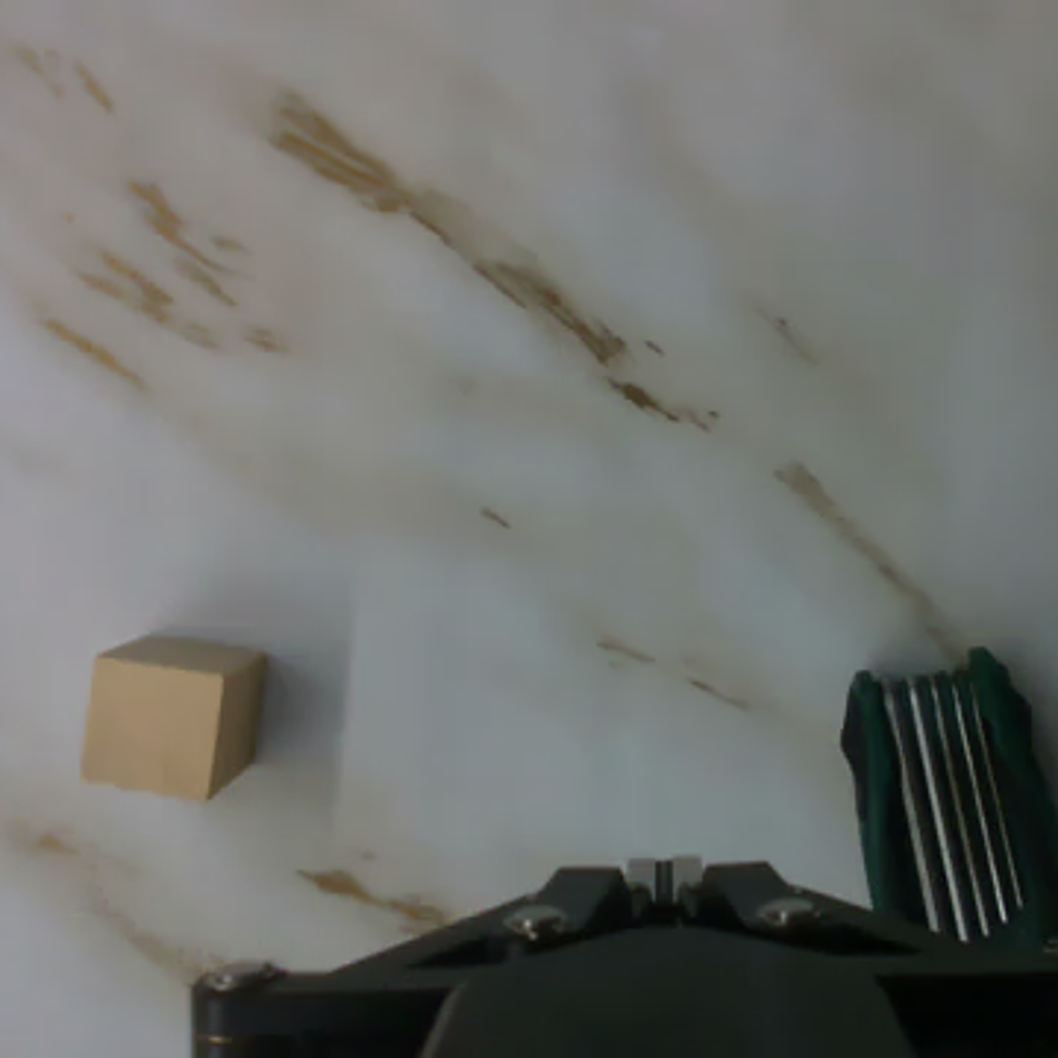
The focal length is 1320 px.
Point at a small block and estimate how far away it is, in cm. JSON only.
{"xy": [171, 724], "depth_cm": 30.5}
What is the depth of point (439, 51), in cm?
32.1
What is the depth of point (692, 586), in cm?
33.1
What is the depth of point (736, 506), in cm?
32.9
